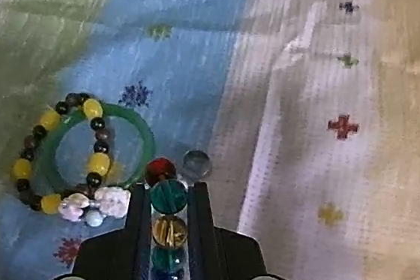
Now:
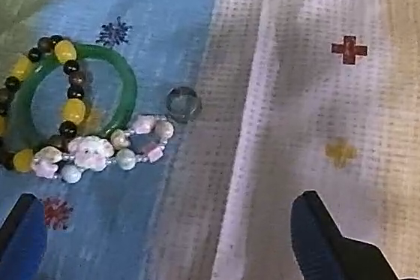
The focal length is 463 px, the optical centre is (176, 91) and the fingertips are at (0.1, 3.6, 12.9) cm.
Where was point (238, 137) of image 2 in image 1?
[243, 197]
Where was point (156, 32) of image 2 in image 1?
[173, 99]
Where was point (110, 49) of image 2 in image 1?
[132, 110]
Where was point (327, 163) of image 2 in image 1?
[319, 223]
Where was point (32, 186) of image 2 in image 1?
[56, 227]
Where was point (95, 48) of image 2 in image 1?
[118, 108]
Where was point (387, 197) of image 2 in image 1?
[368, 254]
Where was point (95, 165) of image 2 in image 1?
[117, 213]
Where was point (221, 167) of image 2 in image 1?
[228, 222]
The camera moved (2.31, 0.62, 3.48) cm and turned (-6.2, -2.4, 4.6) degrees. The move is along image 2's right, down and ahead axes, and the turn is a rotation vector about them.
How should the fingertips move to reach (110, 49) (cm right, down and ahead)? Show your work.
Same point in image 1: (132, 110)
Lens distortion: small
Corrected for the turn = (132, 110) rotated by (6.2, 2.4, -4.6) degrees = (151, 63)
Disparity in x = 151 − 110 = 41 px
Pixels from centre = 151 − 176 = -25 px
Depth = (focal length × move right − pixels from centre × move ahead) ÷ disparity = (463 × 2.31 − (-25) × 3.48) ÷ 41 = (1069.53 − (-87)) ÷ 41 = 1156.53 ÷ 41 = 28.2 cm
Right of the camera = (x − centre x) × depth ÷ focal length = (110 − 176) × 28.2 ÷ 463 = -4.0 cm
Down from the camera = (y − centre y) × depth ÷ focal length = (49 − 91) × 28.2 ÷ 463 = -2.6 cm
From the fingertips = (right, down, depth) − fingertips = (-4.0, -2.6, 28.2) − (0.1, 3.6, 12.9) = (-4.1, -6.2, 15.3) cm
Is that point where the fingertips would close? no
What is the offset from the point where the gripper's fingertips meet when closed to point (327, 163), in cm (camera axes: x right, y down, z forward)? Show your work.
Same point in image 1: (319, 223)
Lens distortion: too large to triangulate
Estimated depth ≈ 21.9 cm
Right of the camera ≈ 7.5 cm
Down from the camera ≈ 3.6 cm
From the fingertips = (right, down, depth) − fingertips = (7.5, 3.6, 21.9) − (0.1, 3.6, 12.9) = (7.4, 0.0, 9.0) cm
Is that point where the fingertips would close? no
